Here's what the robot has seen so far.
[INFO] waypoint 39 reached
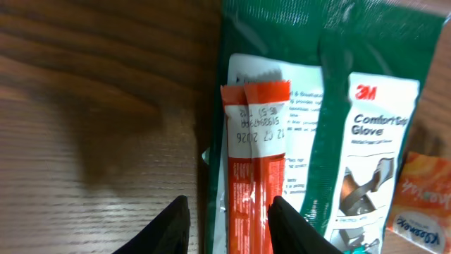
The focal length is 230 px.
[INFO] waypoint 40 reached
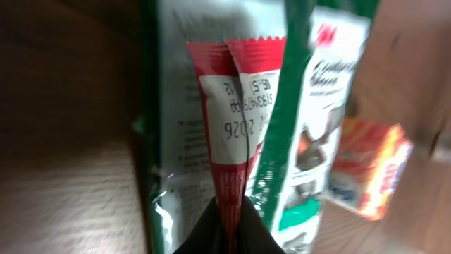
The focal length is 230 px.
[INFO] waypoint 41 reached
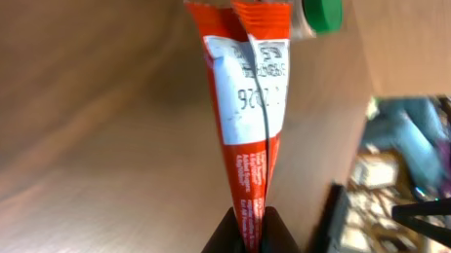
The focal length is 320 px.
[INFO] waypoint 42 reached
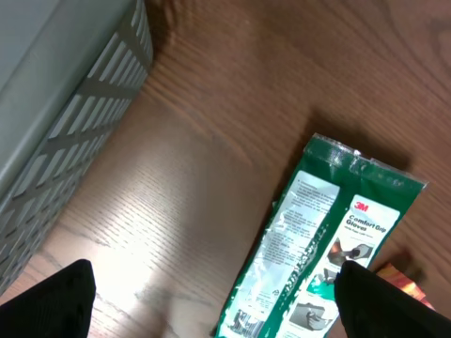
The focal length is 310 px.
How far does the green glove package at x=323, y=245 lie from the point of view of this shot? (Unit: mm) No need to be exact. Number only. 358
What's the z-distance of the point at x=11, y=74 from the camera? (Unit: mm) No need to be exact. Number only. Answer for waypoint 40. 77
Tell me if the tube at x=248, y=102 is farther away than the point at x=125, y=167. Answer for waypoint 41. no
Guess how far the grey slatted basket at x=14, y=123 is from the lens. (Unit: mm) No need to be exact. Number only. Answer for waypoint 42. 134
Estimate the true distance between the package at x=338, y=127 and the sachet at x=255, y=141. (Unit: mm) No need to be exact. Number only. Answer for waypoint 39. 48
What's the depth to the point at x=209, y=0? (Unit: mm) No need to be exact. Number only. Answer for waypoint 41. 314
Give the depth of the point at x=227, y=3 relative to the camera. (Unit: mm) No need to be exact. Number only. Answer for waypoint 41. 333
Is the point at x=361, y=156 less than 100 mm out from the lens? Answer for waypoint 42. no
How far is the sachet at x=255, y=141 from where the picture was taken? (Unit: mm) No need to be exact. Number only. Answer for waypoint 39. 104
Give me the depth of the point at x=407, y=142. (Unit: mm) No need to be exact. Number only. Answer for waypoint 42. 381
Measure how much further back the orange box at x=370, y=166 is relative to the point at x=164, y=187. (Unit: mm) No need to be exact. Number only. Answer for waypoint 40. 62
